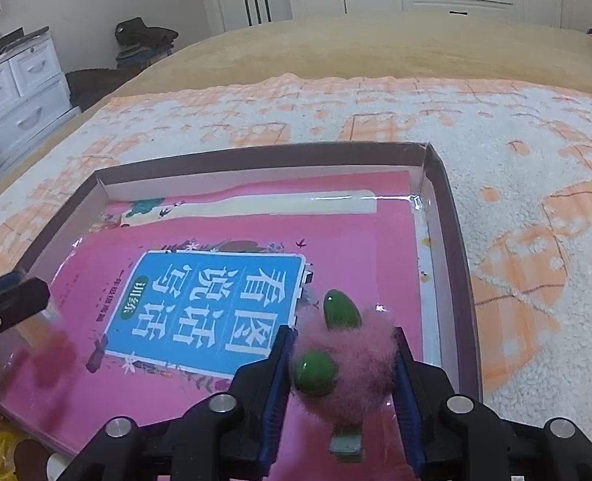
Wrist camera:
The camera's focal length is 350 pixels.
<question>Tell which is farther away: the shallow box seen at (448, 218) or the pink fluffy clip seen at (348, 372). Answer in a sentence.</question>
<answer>That would be the shallow box.</answer>
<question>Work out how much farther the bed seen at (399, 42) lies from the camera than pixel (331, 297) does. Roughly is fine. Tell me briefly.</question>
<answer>Close to 56 centimeters.</answer>
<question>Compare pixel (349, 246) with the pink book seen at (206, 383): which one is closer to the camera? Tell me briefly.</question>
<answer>Going with the pink book seen at (206, 383).</answer>
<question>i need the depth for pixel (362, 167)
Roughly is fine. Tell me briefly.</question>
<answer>Looks like 24 centimeters.</answer>
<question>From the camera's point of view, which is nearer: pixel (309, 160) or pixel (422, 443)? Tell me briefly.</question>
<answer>Should be pixel (422, 443).</answer>
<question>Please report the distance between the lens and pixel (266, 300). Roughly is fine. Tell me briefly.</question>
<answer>Roughly 19 centimeters.</answer>
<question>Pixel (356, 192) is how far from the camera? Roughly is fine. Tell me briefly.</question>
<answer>Looks like 25 centimeters.</answer>
